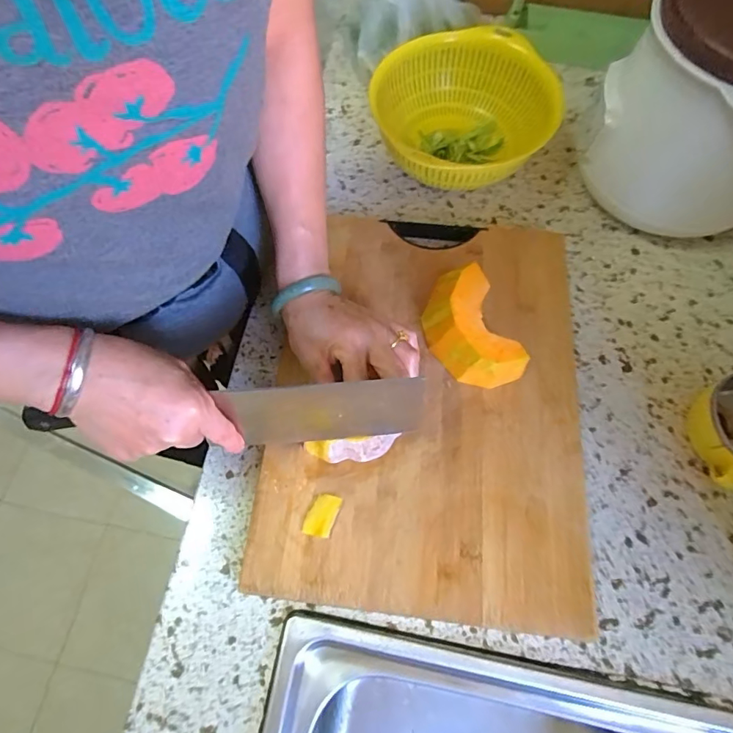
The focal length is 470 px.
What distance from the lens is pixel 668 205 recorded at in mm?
515

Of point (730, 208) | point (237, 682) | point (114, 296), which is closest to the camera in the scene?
point (114, 296)

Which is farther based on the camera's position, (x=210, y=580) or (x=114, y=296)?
(x=210, y=580)

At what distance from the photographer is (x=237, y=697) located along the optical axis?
15.44 inches

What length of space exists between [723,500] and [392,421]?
0.32 metres

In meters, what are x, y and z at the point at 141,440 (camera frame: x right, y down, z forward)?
(-0.154, 0.050, 0.316)

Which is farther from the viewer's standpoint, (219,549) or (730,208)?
(730,208)

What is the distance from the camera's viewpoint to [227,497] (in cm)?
44.9

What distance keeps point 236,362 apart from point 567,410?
1.101 feet

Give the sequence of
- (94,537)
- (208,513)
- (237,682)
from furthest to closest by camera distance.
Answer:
(94,537) > (208,513) > (237,682)

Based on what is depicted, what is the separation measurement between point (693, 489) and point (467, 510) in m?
0.22

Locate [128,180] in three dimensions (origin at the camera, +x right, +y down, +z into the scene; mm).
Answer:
(-125, -98, 238)

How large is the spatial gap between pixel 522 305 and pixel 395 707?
0.48 meters

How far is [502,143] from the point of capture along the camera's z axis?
59.9 cm

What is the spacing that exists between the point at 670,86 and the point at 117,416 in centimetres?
56.7

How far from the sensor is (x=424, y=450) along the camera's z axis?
44.9cm

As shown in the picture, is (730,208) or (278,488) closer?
(278,488)

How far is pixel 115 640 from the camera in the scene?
1111 mm

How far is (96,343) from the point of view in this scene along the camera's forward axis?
301 millimetres

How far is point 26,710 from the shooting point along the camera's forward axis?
1007 mm

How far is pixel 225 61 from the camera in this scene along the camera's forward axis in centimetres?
21.9

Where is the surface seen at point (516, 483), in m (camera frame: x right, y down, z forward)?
(0.134, 0.104, 0.438)

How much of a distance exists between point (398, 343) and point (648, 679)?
33.9cm
